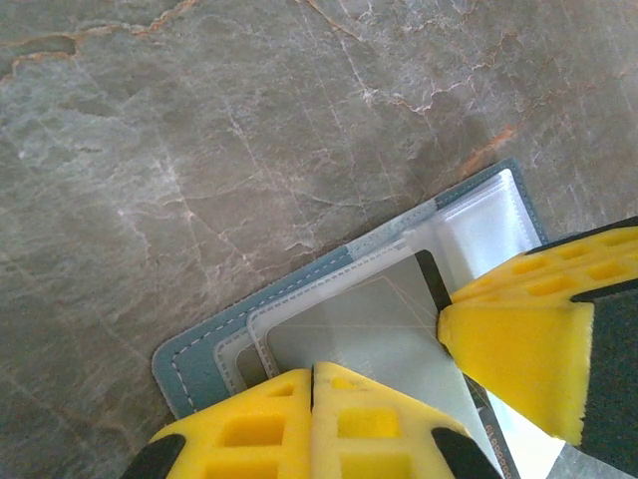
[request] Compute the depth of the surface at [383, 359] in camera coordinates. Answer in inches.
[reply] 4.5
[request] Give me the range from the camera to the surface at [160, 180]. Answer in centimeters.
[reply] 9.0
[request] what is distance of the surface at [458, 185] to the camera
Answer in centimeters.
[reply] 15.0
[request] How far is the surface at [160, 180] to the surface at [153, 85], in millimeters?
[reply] 23
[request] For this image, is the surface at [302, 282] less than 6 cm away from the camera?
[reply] no
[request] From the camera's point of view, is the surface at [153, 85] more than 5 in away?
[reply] no
